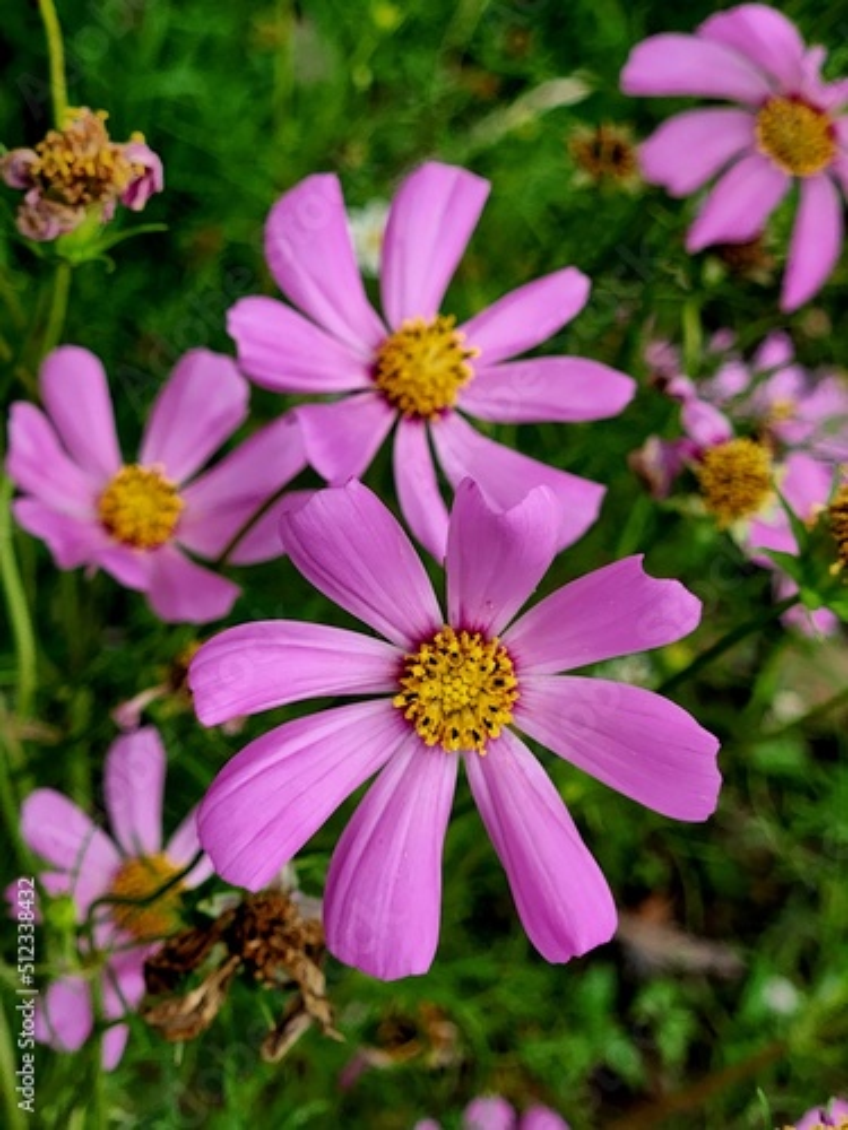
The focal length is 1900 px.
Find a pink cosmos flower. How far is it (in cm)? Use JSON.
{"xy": [444, 724], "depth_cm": 26.4}
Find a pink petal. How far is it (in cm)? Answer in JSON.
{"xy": [392, 866], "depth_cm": 25.4}
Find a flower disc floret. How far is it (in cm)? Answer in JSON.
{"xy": [457, 690], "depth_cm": 26.1}
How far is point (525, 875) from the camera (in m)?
0.258
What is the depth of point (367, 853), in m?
0.255
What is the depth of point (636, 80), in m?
0.350
